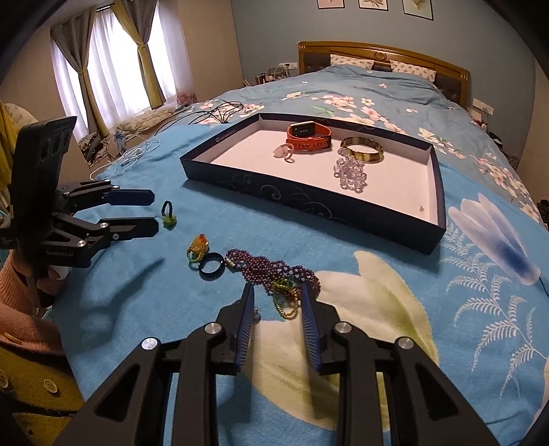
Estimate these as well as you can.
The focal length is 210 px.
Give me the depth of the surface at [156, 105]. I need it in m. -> 1.828 m
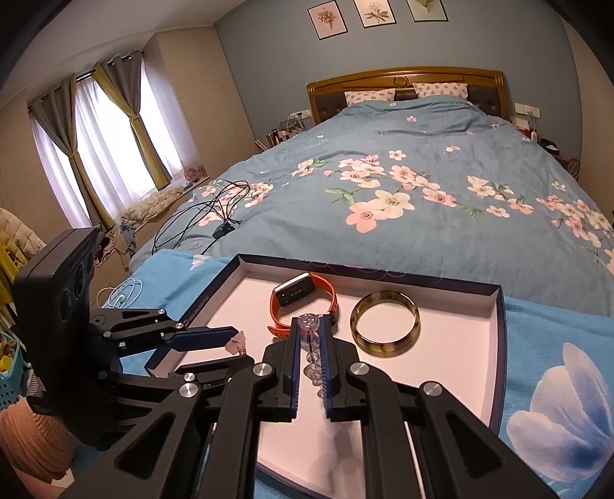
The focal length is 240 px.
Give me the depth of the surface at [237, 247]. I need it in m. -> 0.510 m
